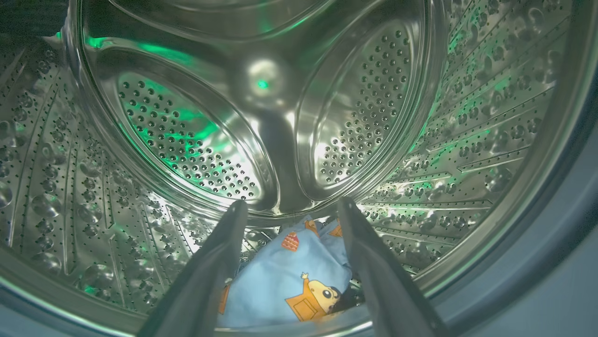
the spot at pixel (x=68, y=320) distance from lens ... 0.131 meters
